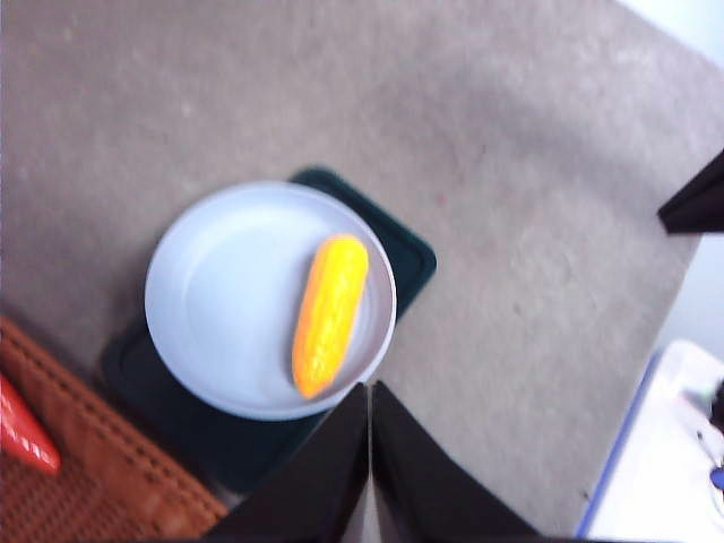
Question: What's the distance from my viewpoint to the flat black tray at (406,255), in centimetres?
Answer: 49.8

Question: Distance of the orange-yellow corn at (328,312) from the lens, in centimetres?
Answer: 41.9

Question: Guess how far point (165,46) is from the lens. (in centimetres)
Answer: 56.2

Question: Find the real distance, not the image one, between the orange-yellow corn at (328,312) and the flat black tray at (406,255). (in centimetres)
Answer: 11.6

Question: Tell me if point (291,78) is farther away than the light-blue plate at (216,306).
Answer: yes

Question: What's the depth to the brown wicker basket at (102,475), in centimetres?
Answer: 35.4

Question: Distance of point (134,189) from camera < 100cm?
Answer: yes

